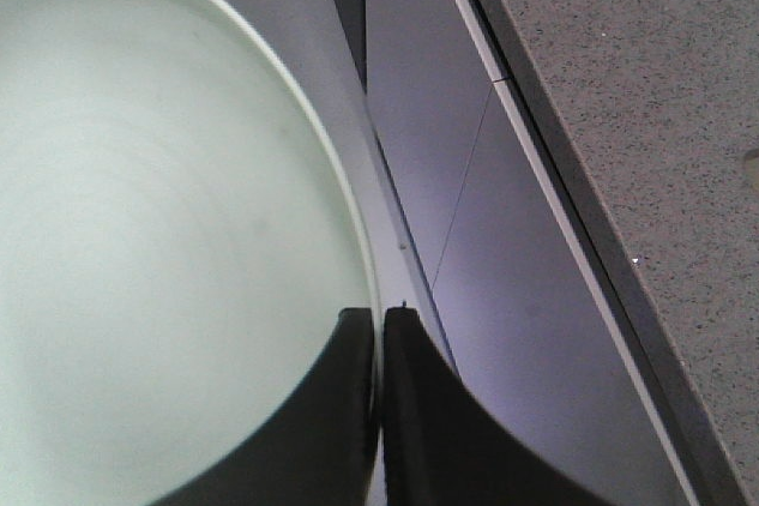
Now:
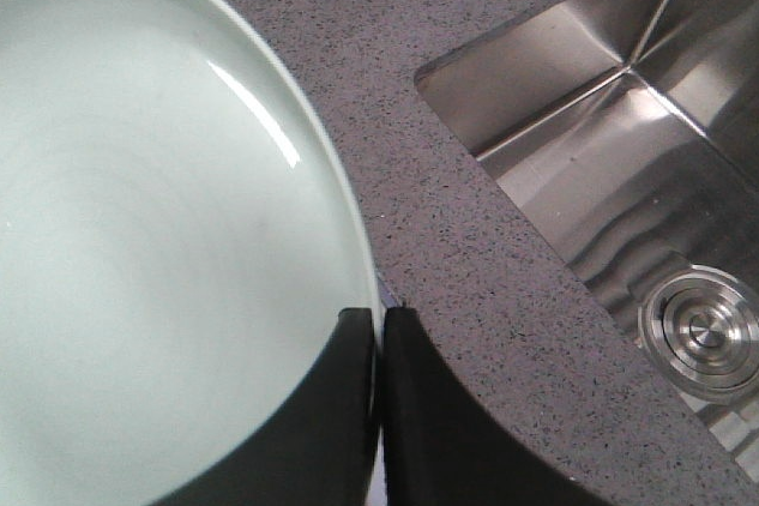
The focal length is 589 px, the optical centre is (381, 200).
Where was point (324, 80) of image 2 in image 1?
[645, 138]
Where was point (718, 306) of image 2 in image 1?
out of view
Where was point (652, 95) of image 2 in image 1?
out of view
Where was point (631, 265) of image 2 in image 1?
out of view
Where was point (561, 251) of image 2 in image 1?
out of view
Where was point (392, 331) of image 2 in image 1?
on the gripper
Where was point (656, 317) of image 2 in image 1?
out of view
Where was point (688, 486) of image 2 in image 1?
out of view
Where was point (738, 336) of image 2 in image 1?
out of view
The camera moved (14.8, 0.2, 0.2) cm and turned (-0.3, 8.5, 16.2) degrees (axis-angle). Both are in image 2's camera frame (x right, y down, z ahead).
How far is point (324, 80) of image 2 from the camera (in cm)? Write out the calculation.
Same point in image 1: (645, 138)
Lens distortion: small
With the camera's turn undone = (645, 138) rotated by (0.3, -8.5, -16.2) degrees = (521, 82)
Parallax in x = 521 − 324 = 197 px
Pixels from centre = 521 − 381 = 140 px
Depth = (focal length × move right − pixels from centre × move ahead) ÷ parallax = (589 × 14.8 − 140 × 0.2) ÷ 197 = (8717.2 − 28) ÷ 197 = 8689.2 ÷ 197 = 44.1 cm
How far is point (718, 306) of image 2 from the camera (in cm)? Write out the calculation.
Same point in image 1: out of view, so can't triangulate
Estimated depth ≈ 58.2 cm
